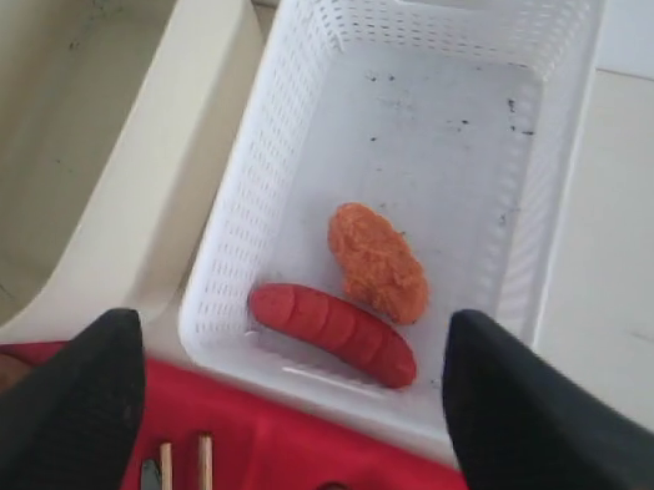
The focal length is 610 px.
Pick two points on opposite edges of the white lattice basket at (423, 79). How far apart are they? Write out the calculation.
Actual size ≈ 14.3 cm
Edges: (244, 121), (557, 222)
Apparent size = √((557 - 244)² + (222 - 121)²) = 329 px
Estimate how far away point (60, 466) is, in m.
0.080
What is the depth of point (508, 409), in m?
0.091
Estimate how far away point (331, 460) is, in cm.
31.5
